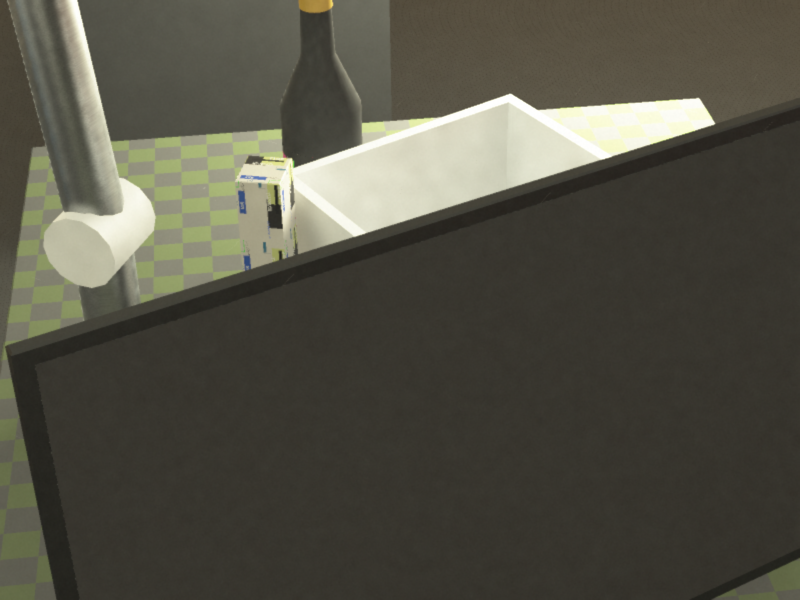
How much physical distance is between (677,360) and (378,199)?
60.0 centimetres

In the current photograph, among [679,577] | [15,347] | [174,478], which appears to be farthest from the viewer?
[679,577]

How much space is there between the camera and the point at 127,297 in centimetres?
129.4

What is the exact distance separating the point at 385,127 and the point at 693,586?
0.90 m

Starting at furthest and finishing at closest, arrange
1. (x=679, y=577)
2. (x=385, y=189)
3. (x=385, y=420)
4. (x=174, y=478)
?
(x=385, y=189)
(x=679, y=577)
(x=385, y=420)
(x=174, y=478)

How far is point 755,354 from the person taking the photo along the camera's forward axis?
88.6 cm

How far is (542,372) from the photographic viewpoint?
0.80 metres

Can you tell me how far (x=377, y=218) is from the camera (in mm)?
1422

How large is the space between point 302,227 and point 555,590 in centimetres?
52.3

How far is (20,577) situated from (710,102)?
221.2 centimetres

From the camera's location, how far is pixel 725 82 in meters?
3.16

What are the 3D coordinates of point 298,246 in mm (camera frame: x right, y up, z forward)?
(-91, 48, 1356)

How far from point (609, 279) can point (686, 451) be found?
0.530 ft

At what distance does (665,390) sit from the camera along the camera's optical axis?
0.86 meters

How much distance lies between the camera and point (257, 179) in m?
1.26

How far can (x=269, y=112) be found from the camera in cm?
245.2

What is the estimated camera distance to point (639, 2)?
3.50 m

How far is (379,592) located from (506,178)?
73.7 centimetres

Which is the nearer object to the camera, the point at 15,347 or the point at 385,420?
the point at 15,347

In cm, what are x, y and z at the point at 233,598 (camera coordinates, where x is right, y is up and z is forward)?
(-8.4, -15.1, 76.8)

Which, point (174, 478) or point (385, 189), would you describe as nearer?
point (174, 478)

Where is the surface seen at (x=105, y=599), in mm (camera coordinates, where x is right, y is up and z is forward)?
(-140, -143, 724)

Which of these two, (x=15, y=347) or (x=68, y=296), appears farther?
(x=68, y=296)
